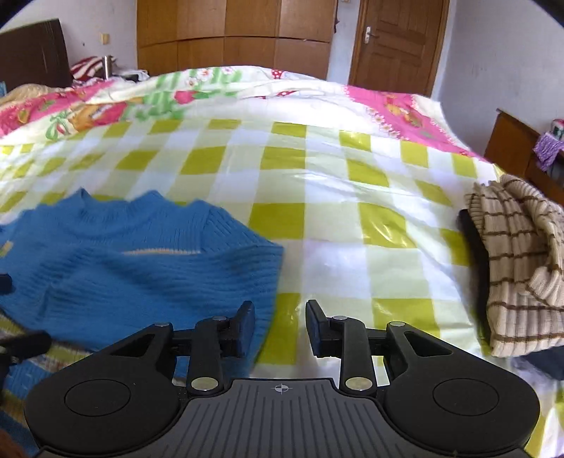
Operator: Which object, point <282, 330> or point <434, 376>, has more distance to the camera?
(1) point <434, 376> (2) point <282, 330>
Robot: 2
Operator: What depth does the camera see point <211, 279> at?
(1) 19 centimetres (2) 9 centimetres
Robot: 1
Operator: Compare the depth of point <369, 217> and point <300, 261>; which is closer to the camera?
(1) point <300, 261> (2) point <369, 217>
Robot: 1
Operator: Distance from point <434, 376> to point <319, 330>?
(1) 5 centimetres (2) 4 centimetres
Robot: 1
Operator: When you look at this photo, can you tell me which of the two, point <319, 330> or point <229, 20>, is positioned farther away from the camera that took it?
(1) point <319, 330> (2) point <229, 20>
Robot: 2
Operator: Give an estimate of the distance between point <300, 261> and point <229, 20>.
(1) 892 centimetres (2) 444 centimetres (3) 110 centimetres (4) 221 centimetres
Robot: 4
